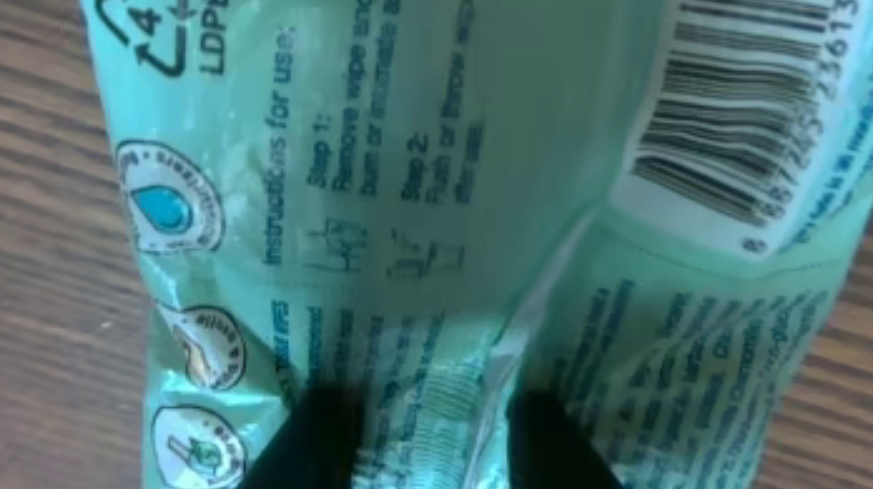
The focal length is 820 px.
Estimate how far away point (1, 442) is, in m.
0.13
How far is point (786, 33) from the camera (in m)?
0.07
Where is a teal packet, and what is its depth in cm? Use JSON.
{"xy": [530, 26], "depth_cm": 7.5}
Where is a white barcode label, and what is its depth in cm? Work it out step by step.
Pixel: (766, 41)
Opposite edges: (658, 56), (845, 104)
Apparent size = sqrt((845 - 658)^2 + (104 - 56)^2) = 193 px
True size: about 1.9 cm
Distance = focal length * true size / apparent size = 820 * 1.9 / 193 = 8.1 cm
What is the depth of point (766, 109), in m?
0.08
